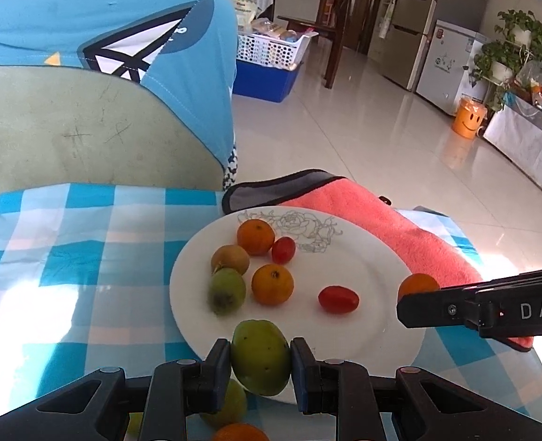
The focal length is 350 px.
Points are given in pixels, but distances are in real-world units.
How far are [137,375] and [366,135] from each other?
157.6cm

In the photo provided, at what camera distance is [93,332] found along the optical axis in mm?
219

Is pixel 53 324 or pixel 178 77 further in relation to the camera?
pixel 178 77

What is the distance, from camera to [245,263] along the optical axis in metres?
0.270

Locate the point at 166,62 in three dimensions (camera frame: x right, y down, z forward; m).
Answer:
(-0.098, -0.154, 0.303)

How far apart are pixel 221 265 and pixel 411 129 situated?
189.6 centimetres

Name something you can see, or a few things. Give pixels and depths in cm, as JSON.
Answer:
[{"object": "white plate", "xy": [371, 276], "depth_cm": 29.6}, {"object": "blue cushion", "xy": [75, 32], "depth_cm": 26.0}, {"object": "green fruit", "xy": [261, 363], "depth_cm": 13.5}, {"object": "orange", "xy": [240, 434], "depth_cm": 15.6}]

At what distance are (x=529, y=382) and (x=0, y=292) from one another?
48.1cm

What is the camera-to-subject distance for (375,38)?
3395 mm

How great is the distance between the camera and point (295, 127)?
4.893 ft

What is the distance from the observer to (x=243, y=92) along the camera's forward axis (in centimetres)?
172.3

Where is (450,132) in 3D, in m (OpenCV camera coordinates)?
(1.191, -0.614, 2.077)

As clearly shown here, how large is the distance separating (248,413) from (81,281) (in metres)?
0.172

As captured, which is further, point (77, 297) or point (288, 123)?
point (288, 123)

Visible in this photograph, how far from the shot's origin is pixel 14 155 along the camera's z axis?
1.032 ft

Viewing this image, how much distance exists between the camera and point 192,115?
34.0cm

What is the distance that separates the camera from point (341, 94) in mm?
2134

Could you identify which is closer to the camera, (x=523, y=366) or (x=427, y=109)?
(x=523, y=366)
